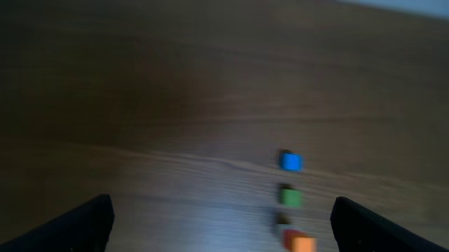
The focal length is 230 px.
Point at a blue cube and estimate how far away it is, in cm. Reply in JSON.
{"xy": [292, 159], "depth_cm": 39.5}
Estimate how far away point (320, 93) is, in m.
0.460
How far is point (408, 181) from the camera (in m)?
0.436
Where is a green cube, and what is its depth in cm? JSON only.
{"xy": [290, 194], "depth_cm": 37.9}
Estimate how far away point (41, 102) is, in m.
0.396
